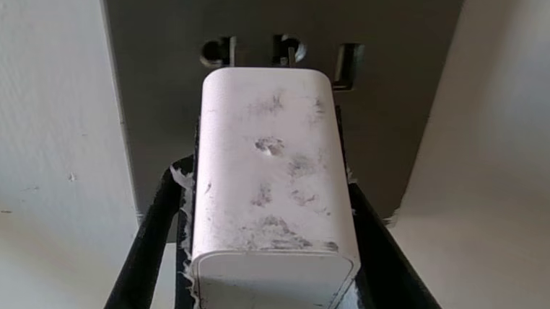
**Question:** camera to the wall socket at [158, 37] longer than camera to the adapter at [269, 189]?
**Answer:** yes

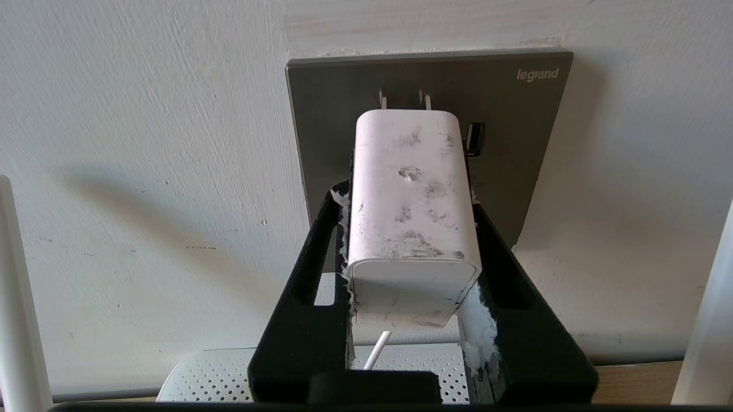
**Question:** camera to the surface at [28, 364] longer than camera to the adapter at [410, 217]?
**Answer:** yes

